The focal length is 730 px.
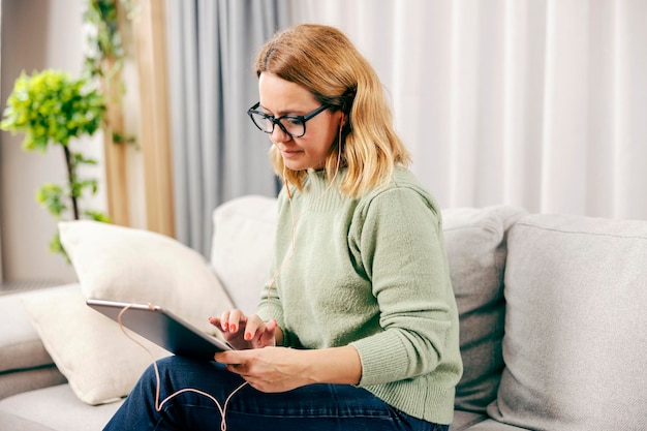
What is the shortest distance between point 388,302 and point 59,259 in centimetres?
276

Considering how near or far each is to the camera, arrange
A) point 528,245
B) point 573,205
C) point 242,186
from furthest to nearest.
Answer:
1. point 242,186
2. point 573,205
3. point 528,245

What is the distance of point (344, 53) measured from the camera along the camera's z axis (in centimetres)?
131

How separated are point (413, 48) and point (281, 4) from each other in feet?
1.85

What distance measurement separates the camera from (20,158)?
3531 millimetres

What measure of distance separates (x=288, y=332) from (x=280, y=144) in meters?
0.39

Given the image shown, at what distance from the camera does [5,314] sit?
182 cm

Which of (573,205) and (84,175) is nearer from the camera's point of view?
(573,205)

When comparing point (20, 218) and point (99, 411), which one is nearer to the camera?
point (99, 411)

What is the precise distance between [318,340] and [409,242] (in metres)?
0.32

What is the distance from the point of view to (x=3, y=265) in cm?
357

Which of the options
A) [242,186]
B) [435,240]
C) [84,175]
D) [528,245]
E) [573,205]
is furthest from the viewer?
[84,175]

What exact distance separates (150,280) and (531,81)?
3.70 ft

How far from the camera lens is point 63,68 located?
338 centimetres

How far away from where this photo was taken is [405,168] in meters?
1.33

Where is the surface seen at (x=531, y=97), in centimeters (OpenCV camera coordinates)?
(56, -32, 196)

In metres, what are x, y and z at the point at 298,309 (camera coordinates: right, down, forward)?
(-0.05, 0.18, 1.42)

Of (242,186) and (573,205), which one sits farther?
(242,186)

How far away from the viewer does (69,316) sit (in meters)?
1.73

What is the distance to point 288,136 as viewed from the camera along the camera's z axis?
132 centimetres

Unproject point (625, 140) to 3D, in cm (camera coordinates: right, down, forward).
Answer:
(73, -18, 177)

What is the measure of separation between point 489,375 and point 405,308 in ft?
1.63

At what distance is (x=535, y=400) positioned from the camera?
1.40m
